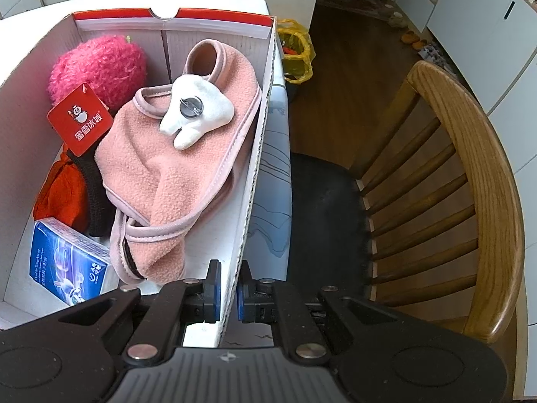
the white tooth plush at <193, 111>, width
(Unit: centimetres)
5.4 centimetres
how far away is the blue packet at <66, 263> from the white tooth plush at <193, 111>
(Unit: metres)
0.143 metres
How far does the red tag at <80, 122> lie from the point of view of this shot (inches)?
7.6 inches
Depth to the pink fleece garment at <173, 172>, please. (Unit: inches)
7.9 inches
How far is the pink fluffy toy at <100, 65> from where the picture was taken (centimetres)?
19.7 centimetres
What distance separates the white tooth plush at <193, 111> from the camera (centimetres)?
20.5 centimetres
